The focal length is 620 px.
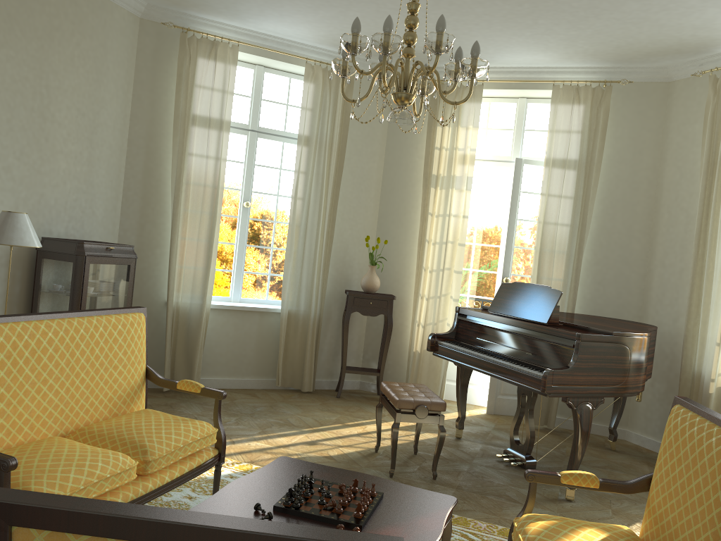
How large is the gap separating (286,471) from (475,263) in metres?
4.50

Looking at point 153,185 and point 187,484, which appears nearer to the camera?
point 187,484

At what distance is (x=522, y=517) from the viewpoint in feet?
8.24

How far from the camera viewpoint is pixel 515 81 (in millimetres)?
6329

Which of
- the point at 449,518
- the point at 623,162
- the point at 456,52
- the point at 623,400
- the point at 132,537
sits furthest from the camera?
the point at 623,162

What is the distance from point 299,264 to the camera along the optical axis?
651cm

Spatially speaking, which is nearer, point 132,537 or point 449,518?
point 132,537

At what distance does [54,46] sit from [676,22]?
16.2ft

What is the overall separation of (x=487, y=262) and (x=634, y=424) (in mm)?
2187

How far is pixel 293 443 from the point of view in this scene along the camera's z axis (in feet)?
16.0

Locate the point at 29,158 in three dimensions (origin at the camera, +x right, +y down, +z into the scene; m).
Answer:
(-2.59, -0.87, 4.88)

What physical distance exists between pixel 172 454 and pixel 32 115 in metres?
3.29

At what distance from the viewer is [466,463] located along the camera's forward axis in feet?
15.8

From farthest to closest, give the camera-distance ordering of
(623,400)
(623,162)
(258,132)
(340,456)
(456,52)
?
(258,132) → (623,162) → (623,400) → (340,456) → (456,52)

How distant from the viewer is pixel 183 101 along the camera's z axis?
585cm

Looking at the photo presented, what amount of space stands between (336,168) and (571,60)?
8.35 feet

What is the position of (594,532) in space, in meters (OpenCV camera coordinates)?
(0.87, 0.98, 2.32)

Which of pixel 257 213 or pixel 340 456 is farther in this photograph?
pixel 257 213

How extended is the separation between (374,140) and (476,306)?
215 centimetres

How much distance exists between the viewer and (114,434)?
290cm

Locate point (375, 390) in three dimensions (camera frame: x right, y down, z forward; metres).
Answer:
(0.17, 1.34, 6.97)

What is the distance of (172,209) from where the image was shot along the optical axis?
19.4ft

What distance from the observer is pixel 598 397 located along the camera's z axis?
4.28 metres
